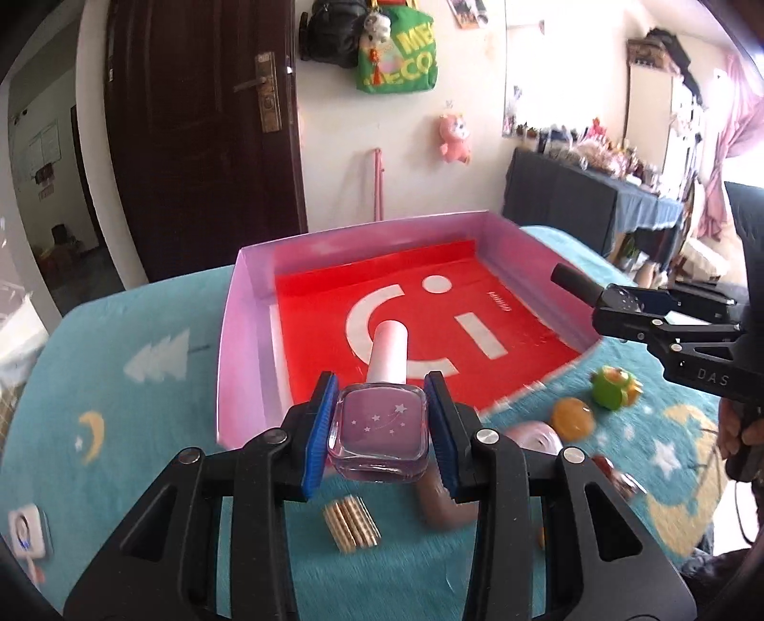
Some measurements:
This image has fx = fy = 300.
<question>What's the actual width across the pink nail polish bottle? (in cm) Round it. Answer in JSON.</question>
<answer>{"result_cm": 3}</answer>
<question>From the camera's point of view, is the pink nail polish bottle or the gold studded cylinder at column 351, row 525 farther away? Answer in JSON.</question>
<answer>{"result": "gold studded cylinder"}</answer>
